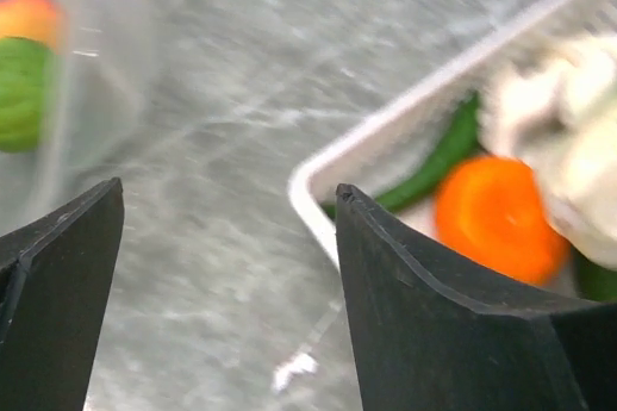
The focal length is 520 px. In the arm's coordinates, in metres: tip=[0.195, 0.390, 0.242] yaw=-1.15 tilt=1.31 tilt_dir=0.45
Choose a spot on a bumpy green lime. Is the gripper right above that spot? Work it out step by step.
Bumpy green lime: at (0, 82)
Going straight down, the gripper lands at: (267, 296)
Offset right in the picture ~ -0.158 m
Offset up in the picture ~ 0.114 m
Picture right, in the arm's axes = (cos(yaw), sin(yaw)) = (cos(-1.15), sin(-1.15)) = (0.408, -0.913)
Picture up, in the arm's axes = (-sin(yaw), cos(yaw)) = (0.913, 0.408)
Move = offset right * picture right + offset up * picture up = -0.158 * (0.408, -0.913) + 0.114 * (0.913, 0.408) = (0.040, 0.191) m
New position = tip + move = (0.195, 0.390) + (0.040, 0.191) = (0.235, 0.581) m
Distance to move = sqrt(0.040**2 + 0.191**2) = 0.195 m
Lined up (within 0.02 m)? 0.195 >= 0.02, so no
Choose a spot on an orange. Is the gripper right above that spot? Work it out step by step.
Orange: at (491, 223)
Going straight down, the gripper lands at: (267, 296)
Offset right in the picture ~ 0.138 m
Offset up in the picture ~ 0.035 m
Picture right, in the arm's axes = (cos(yaw), sin(yaw)) = (cos(-1.15), sin(-1.15)) = (0.408, -0.913)
Picture up, in the arm's axes = (-sin(yaw), cos(yaw)) = (0.913, 0.408)
Move = offset right * picture right + offset up * picture up = 0.138 * (0.408, -0.913) + 0.035 * (0.913, 0.408) = (0.088, -0.112) m
New position = tip + move = (0.195, 0.390) + (0.088, -0.112) = (0.283, 0.278) m
Distance to move = sqrt(0.088**2 + (-0.112)**2) = 0.142 m
Lined up (within 0.02 m)? 0.142 >= 0.02, so no
